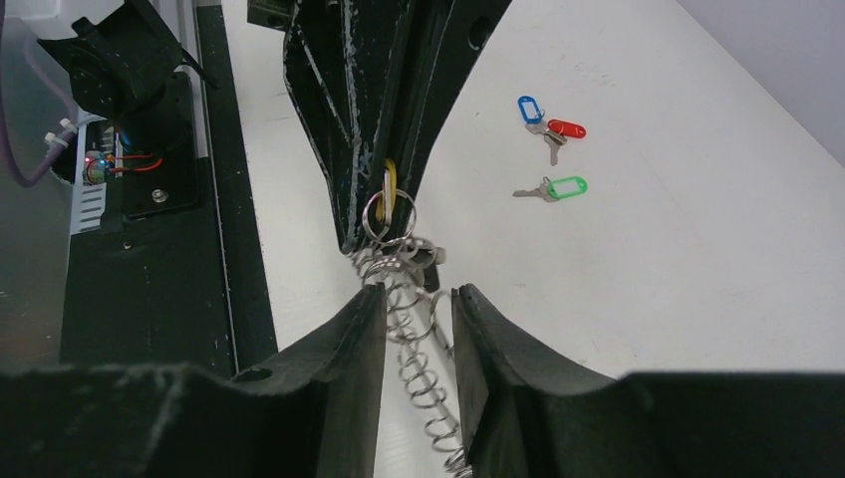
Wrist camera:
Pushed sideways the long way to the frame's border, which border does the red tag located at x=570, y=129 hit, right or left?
left
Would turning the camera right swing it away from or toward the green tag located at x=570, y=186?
toward
